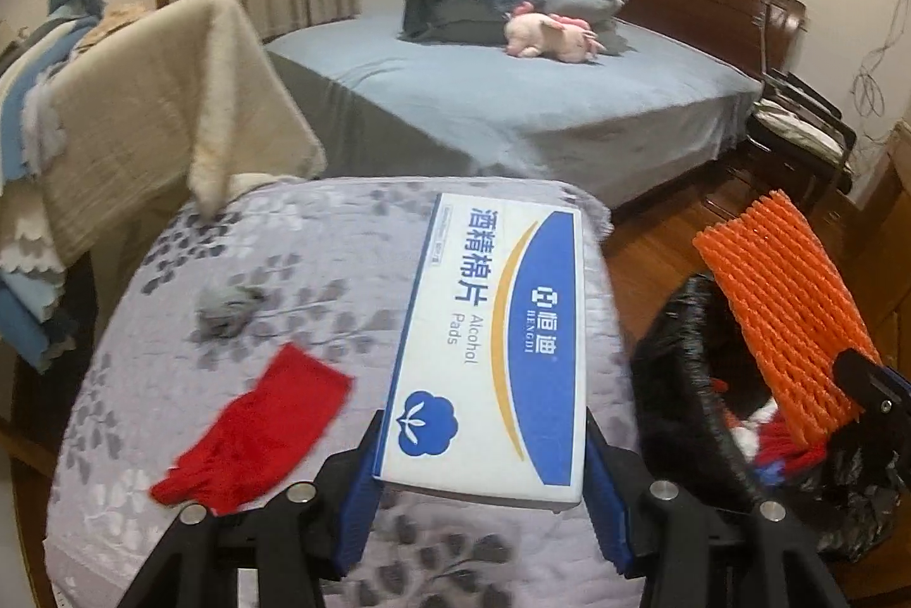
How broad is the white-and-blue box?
5.3 centimetres.
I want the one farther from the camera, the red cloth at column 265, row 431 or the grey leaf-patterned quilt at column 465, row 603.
The red cloth.
